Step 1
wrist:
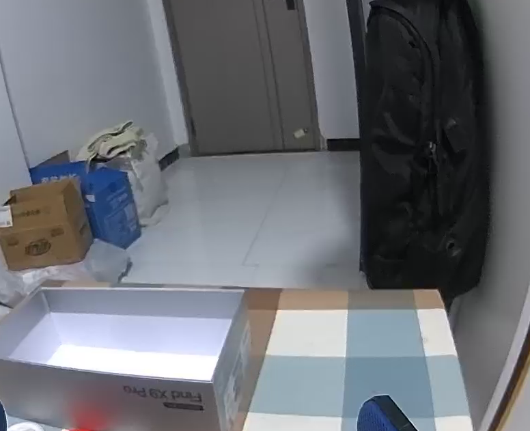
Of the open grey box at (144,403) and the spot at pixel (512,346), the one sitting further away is the spot at pixel (512,346).
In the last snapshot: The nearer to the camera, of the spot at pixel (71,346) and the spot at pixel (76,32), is the spot at pixel (71,346).
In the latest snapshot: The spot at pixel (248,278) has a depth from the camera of 1.3 metres.
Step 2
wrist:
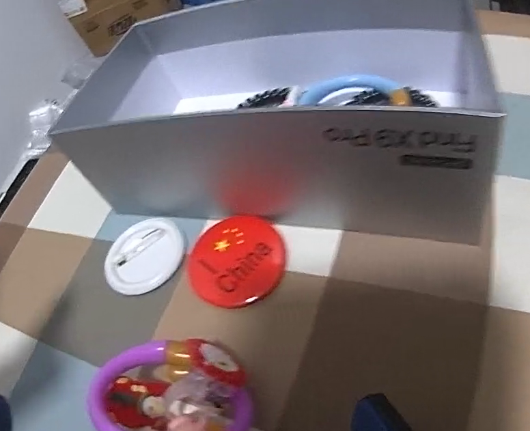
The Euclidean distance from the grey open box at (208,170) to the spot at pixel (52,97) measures 1.1 metres.
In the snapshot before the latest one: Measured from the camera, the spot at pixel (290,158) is 2.5 metres away.
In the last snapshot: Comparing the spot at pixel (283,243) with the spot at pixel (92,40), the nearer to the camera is the spot at pixel (283,243).
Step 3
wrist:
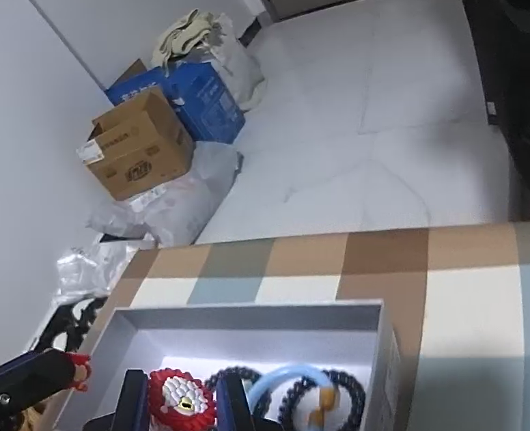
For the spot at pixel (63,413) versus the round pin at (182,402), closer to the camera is the round pin at (182,402).
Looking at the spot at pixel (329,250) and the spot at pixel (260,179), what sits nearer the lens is the spot at pixel (329,250).
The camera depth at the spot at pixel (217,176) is 1.2 metres.
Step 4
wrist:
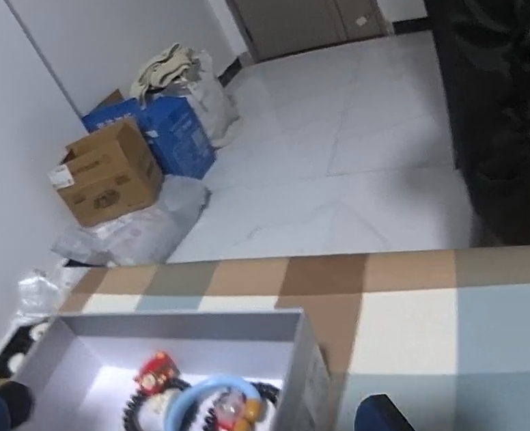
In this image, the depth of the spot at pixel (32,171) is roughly 1.1 metres.
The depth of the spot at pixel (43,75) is 1.2 metres.
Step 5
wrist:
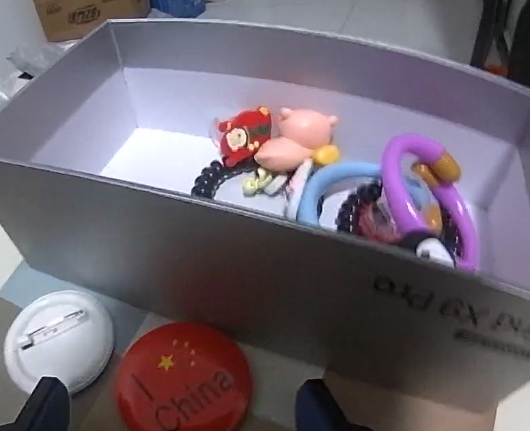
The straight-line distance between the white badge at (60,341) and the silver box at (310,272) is 0.1 metres.
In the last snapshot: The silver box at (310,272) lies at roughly 0.1 metres from the camera.
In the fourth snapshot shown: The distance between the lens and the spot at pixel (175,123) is 1.4 metres.
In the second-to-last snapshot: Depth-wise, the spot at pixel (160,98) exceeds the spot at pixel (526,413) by 1.3 metres.
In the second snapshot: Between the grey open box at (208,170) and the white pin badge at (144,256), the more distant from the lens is the white pin badge.
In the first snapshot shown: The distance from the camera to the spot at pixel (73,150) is 1.6 metres.
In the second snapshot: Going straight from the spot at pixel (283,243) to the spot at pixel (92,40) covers 1.1 metres.
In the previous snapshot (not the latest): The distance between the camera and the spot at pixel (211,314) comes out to 0.2 metres.
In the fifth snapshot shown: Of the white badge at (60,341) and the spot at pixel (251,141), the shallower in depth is the white badge at (60,341).
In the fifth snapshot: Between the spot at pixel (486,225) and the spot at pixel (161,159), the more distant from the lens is the spot at pixel (161,159).
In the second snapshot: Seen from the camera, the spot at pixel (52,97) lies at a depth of 1.0 metres.
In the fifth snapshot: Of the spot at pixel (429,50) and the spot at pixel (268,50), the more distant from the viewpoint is the spot at pixel (429,50).
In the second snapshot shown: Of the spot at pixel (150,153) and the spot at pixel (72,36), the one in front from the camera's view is the spot at pixel (150,153).
